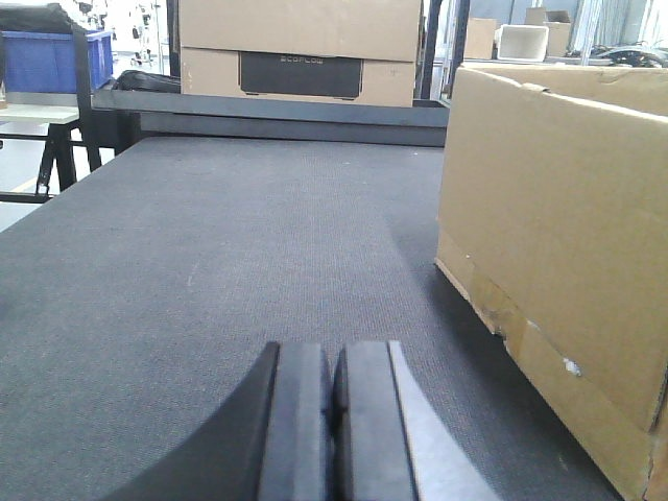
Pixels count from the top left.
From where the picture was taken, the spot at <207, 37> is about 103.3 centimeters away.
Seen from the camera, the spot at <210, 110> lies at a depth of 107.4 centimeters.
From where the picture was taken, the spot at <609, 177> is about 26.7 centimeters away.
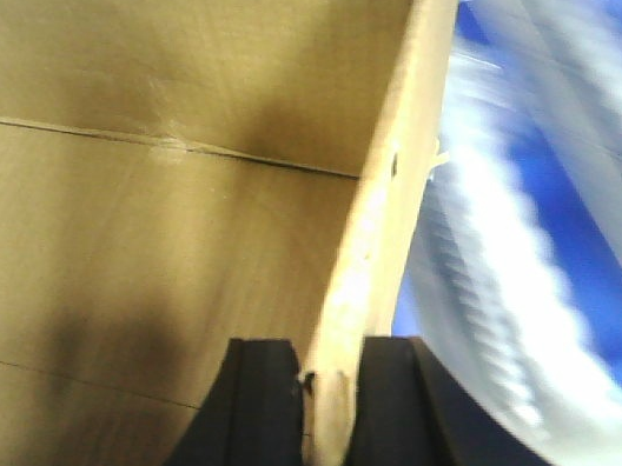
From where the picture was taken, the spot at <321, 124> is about 31.2 centimeters away.
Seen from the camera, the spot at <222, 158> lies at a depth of 35.7 centimeters.
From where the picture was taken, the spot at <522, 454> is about 7.4 centimeters away.
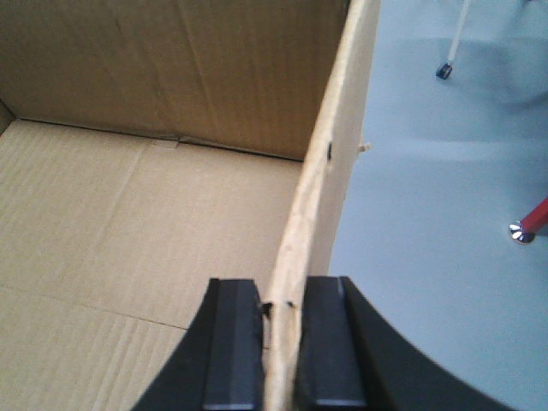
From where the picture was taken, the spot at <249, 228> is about 31.8 centimeters away.
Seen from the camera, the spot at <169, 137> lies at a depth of 36.9 centimeters.
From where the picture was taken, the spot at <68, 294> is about 30.1 centimeters away.
